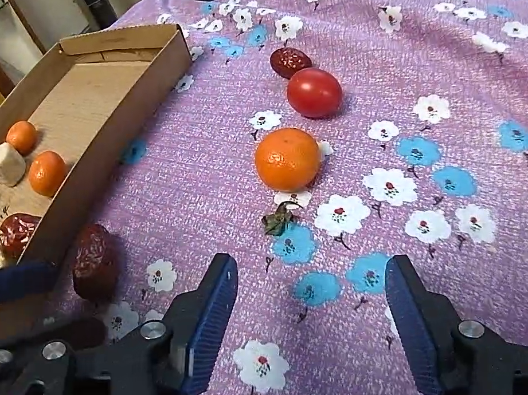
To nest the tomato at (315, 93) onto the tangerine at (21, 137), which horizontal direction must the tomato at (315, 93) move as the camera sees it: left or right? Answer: Left.
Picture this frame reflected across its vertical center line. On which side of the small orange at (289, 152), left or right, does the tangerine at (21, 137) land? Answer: Right.
